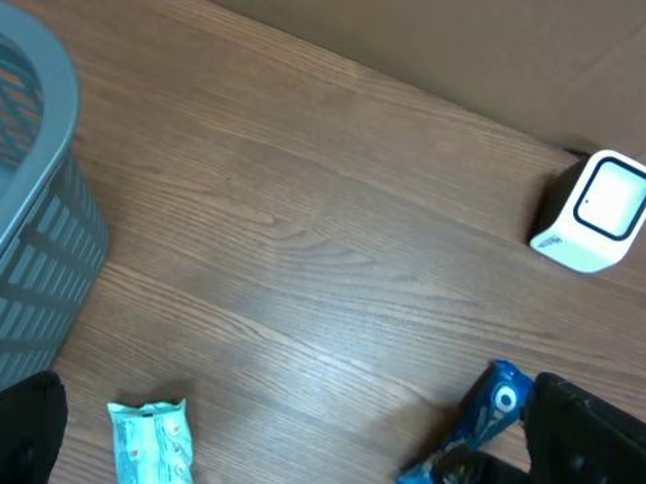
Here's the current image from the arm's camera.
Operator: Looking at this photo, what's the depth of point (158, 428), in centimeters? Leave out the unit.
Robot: 40.1
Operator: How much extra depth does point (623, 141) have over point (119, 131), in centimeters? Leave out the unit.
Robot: 8.0
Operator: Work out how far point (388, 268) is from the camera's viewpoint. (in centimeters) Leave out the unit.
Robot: 52.9
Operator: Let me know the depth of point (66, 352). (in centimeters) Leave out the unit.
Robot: 43.1
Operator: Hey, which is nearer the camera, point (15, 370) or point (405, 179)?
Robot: point (15, 370)
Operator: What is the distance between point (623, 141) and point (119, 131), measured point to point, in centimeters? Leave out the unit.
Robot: 63.9
